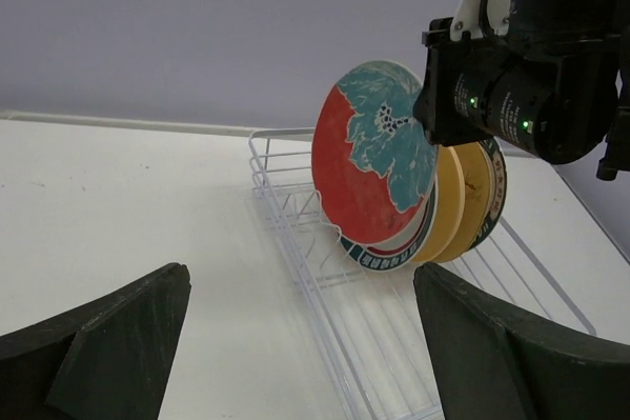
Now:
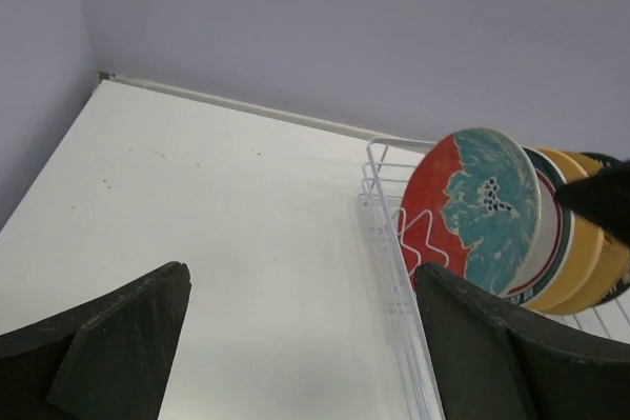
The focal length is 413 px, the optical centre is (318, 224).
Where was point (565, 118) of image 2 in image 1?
hidden
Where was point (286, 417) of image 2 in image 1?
[213, 411]
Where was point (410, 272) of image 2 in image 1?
[311, 251]
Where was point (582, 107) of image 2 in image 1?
hidden
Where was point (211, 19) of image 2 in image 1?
[68, 39]
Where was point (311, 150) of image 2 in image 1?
[200, 155]
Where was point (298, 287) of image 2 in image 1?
[206, 288]
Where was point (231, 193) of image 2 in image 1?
[123, 210]
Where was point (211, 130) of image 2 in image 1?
[92, 151]
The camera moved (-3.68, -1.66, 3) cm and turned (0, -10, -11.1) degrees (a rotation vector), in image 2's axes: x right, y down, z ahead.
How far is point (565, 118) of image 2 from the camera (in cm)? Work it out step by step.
Match in image 1: hidden, so can't triangulate
Depth by eye ≈ 68.3 cm
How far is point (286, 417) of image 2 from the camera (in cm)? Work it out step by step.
Match in image 1: (213, 411)
Lens distortion: small
Without the rotation = (213, 411) rotated by (0, 10, 11.1) degrees = (254, 388)
Shift in x = 254 − 286 = -32 px
Pixels from centre = 254 − 318 = -64 px
Depth = (focal length × move right − pixels from centre × move ahead) ÷ shift = (413 × (-3.68) − (-64) × 3) ÷ (-32) = (-1519.84 − (-192)) ÷ (-32) = -1327.84 ÷ (-32) = 41.5 cm
